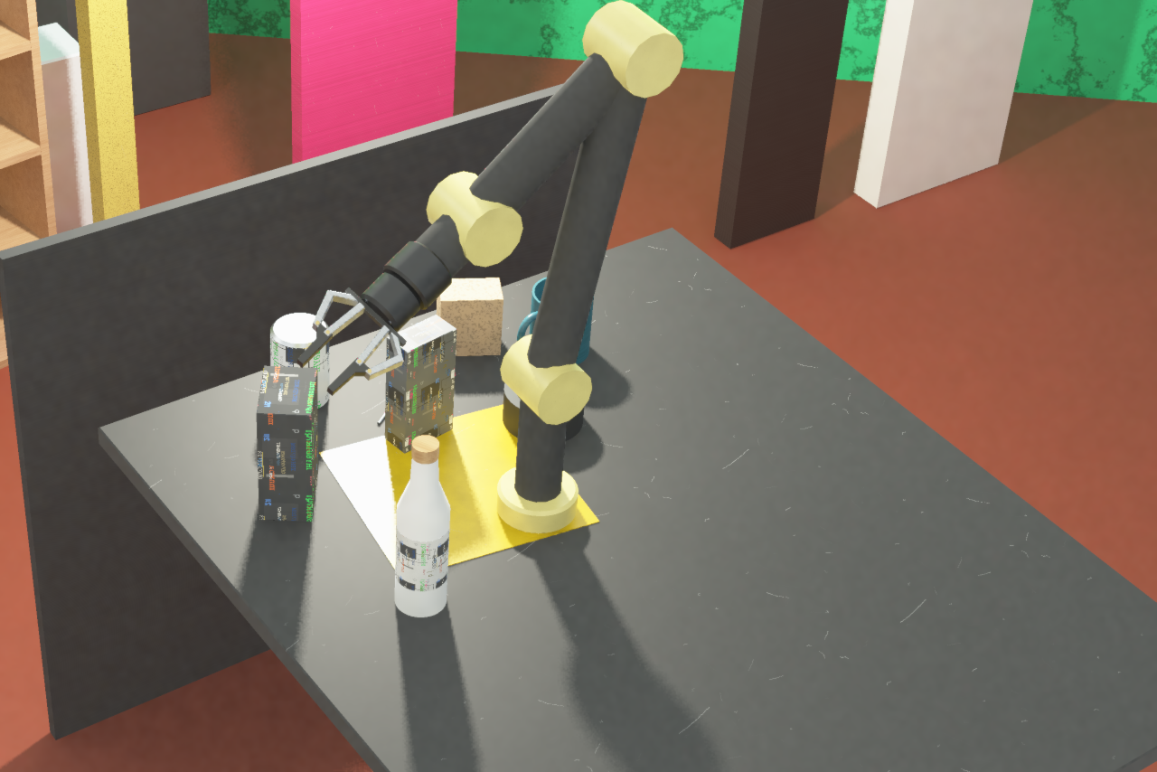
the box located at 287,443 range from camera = 2.51m
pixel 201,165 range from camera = 4.65m
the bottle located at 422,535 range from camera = 2.39m
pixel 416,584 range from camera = 2.44m
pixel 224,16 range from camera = 5.09m
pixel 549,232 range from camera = 3.36m
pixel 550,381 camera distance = 2.46m
